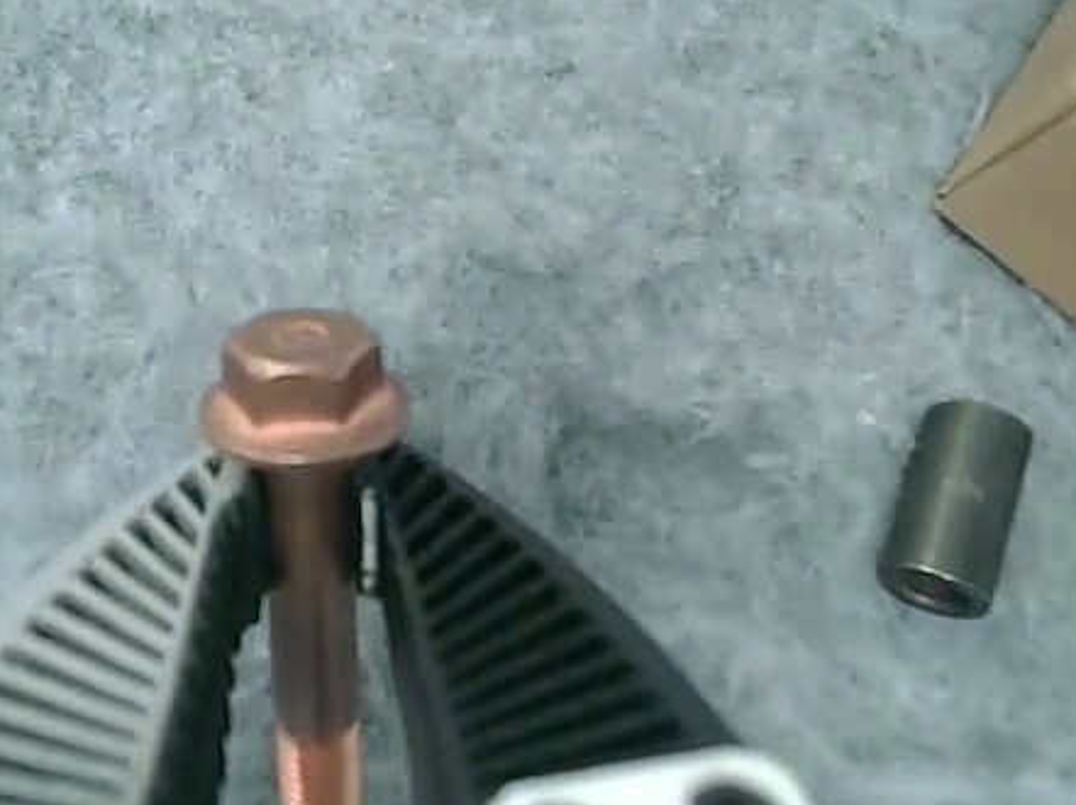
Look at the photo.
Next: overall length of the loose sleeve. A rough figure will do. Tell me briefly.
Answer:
Roughly 39 mm.
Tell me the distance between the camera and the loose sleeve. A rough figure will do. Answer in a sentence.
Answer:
The loose sleeve sits about 189 mm away.
